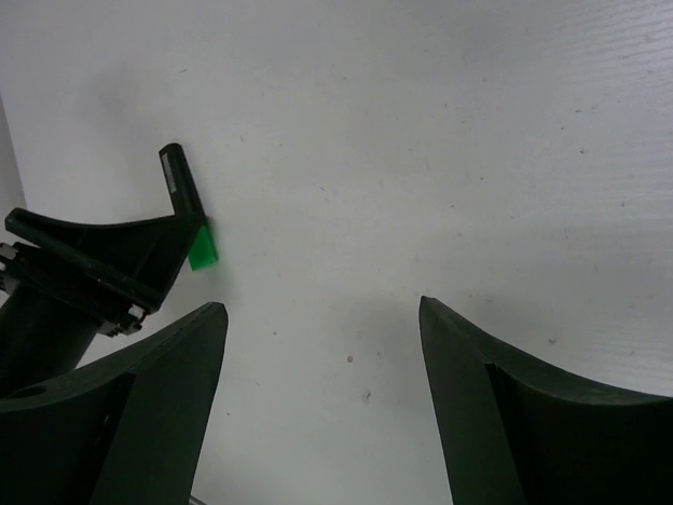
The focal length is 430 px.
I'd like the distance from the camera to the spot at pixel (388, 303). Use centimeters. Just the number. 26.1
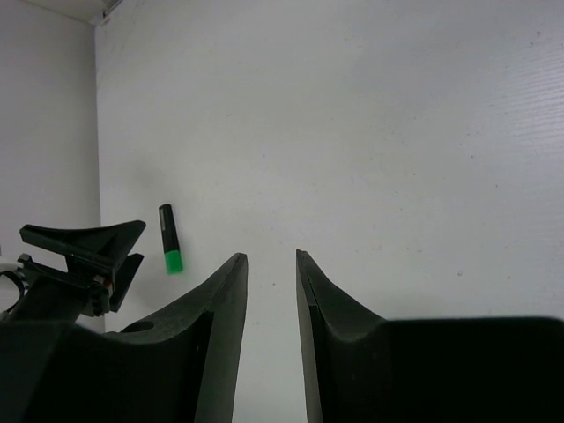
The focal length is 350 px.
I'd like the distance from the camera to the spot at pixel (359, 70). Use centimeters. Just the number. 32.1
